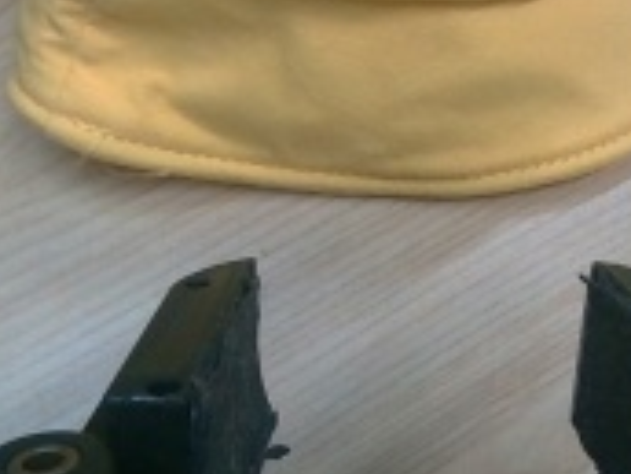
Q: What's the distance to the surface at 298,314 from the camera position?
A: Approximately 0.158 metres.
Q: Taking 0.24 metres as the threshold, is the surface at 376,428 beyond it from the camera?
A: No.
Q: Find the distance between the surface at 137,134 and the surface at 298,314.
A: Approximately 0.047 metres.
